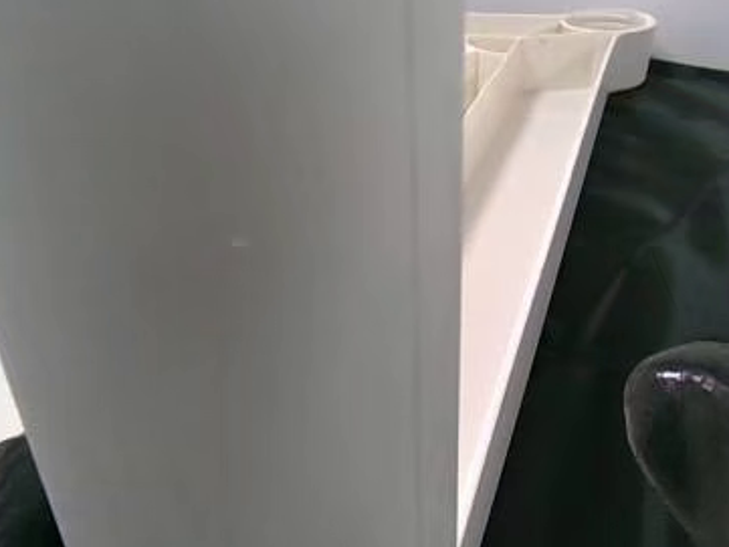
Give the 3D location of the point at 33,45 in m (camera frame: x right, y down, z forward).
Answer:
(-0.020, -0.014, 0.049)

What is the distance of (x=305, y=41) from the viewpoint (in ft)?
0.161

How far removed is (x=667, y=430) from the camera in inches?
3.54

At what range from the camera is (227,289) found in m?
0.052

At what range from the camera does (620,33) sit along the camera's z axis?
0.508 m

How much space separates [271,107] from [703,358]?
0.063 meters

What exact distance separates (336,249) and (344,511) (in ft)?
0.063

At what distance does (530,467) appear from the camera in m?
0.240

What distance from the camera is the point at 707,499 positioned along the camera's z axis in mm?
82

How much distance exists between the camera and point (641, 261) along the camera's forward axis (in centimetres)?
34.9

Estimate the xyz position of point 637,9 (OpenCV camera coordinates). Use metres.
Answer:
(0.173, -0.167, 0.540)

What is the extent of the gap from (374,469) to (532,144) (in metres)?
0.416

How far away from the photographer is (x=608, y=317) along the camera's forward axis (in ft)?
1.026

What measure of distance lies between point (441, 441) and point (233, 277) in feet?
0.073

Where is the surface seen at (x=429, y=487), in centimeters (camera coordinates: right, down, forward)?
(0.5, 1.7, 6.3)

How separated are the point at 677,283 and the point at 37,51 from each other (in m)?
0.320

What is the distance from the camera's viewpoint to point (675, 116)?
495 mm

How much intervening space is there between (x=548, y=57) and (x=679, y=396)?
463mm
